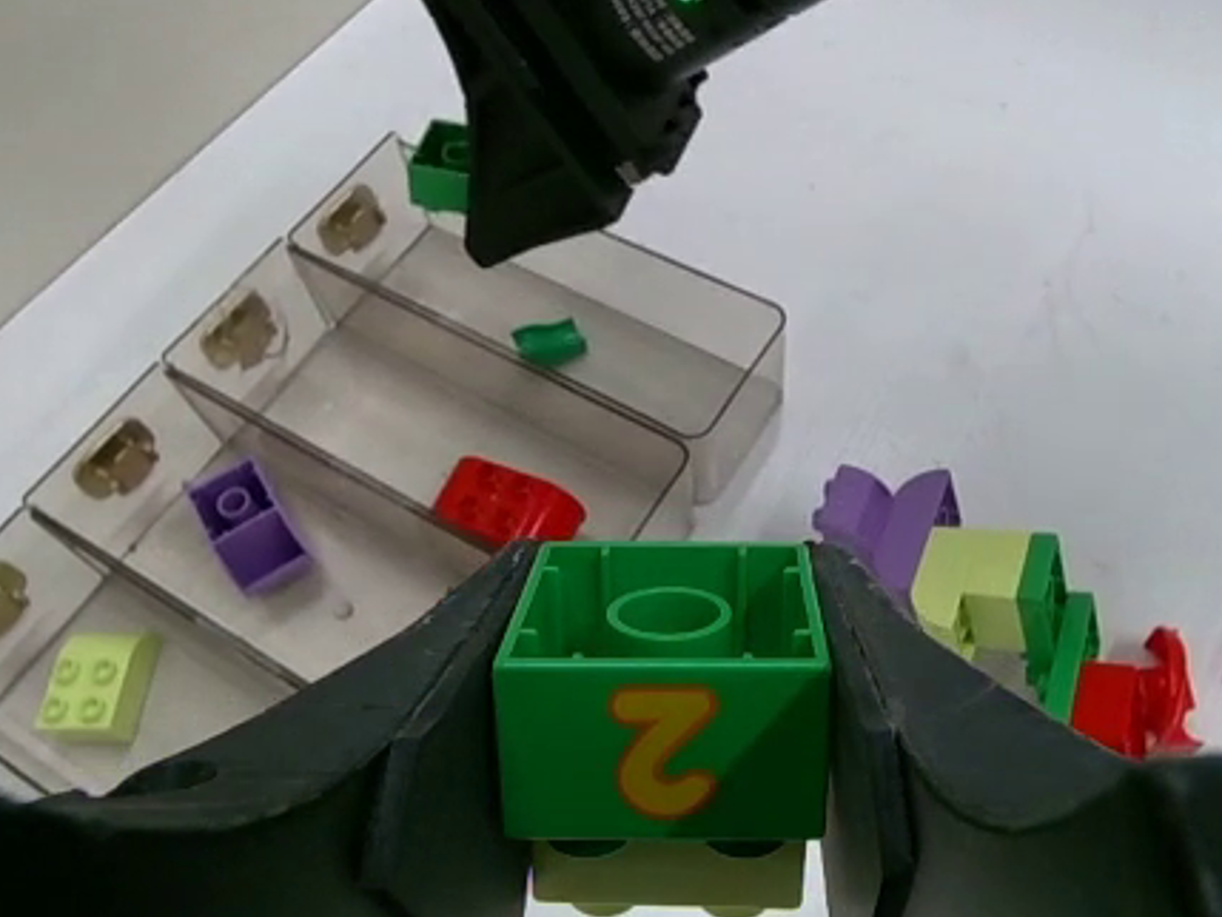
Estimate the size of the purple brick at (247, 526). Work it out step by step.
Real span ≈ 5.6 cm
Opposite edges: (217, 474), (281, 585)
Span in the image = √((281 - 217)² + (585 - 474)²) = 128 px
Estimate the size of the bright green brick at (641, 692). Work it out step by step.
Real span ≈ 3.1 cm
Opposite edges: (494, 692), (827, 692)
Span in the image = 827 - 494 = 333 px
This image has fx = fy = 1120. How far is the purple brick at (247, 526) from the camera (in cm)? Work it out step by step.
Distance from the camera = focal length · real span / span in the image = 1120 · 5.6 / 128 = 49.0 cm
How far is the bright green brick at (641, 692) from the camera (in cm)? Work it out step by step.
Distance from the camera = focal length · real span / span in the image = 1120 · 3.1 / 333 = 10.4 cm
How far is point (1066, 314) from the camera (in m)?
0.55
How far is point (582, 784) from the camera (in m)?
0.11
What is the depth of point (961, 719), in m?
0.09
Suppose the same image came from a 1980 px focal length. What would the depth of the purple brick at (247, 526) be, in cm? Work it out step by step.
Distance from the camera = focal length · real span / span in the image = 1980 · 5.6 / 128 = 86.6 cm
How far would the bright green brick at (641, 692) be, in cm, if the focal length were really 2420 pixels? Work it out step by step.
Distance from the camera = focal length · real span / span in the image = 2420 · 3.1 / 333 = 22.5 cm
